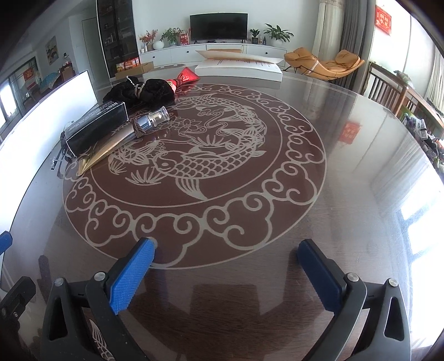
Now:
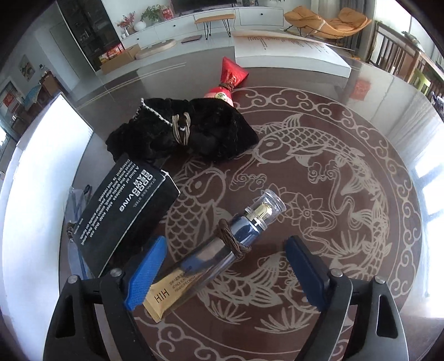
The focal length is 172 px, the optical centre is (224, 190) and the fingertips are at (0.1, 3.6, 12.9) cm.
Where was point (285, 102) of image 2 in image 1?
[210, 89]
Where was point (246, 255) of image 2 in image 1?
[143, 140]
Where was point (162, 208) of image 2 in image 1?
[115, 122]
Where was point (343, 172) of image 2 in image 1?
[226, 113]
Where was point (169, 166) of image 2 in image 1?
[129, 112]
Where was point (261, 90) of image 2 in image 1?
[200, 85]
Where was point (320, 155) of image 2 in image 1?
[213, 106]
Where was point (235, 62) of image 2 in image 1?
[193, 71]
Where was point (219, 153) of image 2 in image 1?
[151, 100]
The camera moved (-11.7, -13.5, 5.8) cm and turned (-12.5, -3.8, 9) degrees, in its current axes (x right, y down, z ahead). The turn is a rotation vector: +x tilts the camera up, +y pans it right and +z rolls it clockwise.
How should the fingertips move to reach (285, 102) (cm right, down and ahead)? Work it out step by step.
Same point in image 1: (210, 89)
Lens distortion: too large to triangulate
Estimated depth: about 17.8 cm
Right of the camera: about 7.3 cm
Down from the camera: about -10.6 cm
From the fingertips = (right, down, depth) - fingertips = (7.3, -10.6, 17.8) - (0.1, 3.6, 12.9) = (7.2, -14.2, 4.9) cm
Between the fingers? no
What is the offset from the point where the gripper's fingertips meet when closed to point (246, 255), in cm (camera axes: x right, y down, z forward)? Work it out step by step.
Same point in image 1: (143, 140)
Lens distortion: large, but it mostly cancels out here
With the camera's turn undone = (143, 140) rotated by (12.5, 3.8, -9) degrees = (140, 112)
Disparity in y = 112 - 255 = -143 px
Pixels from centre = 112 - 190 = -78 px
Depth = (focal length * move down - pixels from centre * move ahead) / disparity = (172 * (-13.5) - (-78) * 5.8) / (-143) = (-2322 - (-452.4)) / (-143) = -1869.6 / (-143) = 13.1 cm
Right of the camera: about 1.7 cm
Down from the camera: about 5.2 cm
From the fingertips = (right, down, depth) - fingertips = (1.7, 5.2, 13.1) - (0.1, 3.6, 12.9) = (1.6, 1.6, 0.2) cm
Between the fingers? maybe
